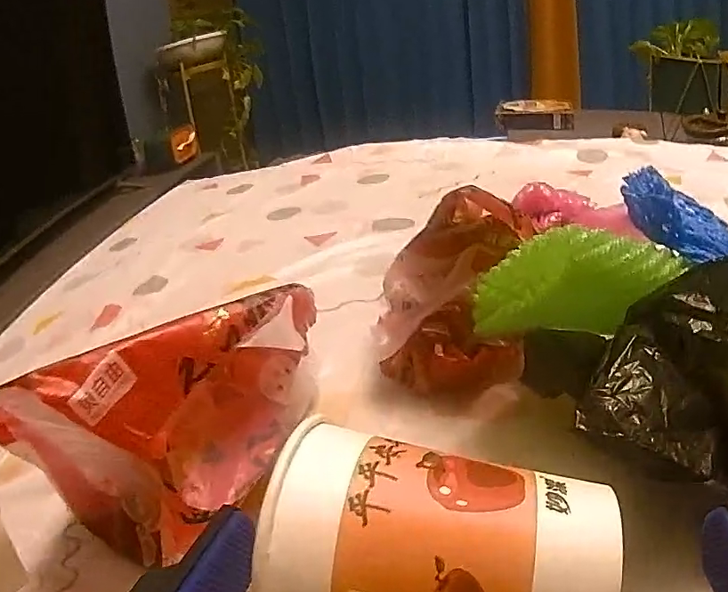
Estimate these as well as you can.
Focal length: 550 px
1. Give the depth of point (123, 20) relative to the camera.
The camera's distance to point (123, 20) comes out to 1.97 metres.
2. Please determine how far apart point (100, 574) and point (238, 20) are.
Between point (100, 574) and point (238, 20), the distance is 2.42 metres.
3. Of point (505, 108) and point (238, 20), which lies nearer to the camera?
For point (505, 108) versus point (238, 20), closer to the camera is point (505, 108).
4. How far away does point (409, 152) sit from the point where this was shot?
From the look of it, point (409, 152) is 0.59 metres from the camera.
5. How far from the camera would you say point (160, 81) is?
Looking through the camera, point (160, 81) is about 2.12 metres away.
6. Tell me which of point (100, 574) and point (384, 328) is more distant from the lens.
Of point (100, 574) and point (384, 328), the one with the larger depth is point (384, 328).
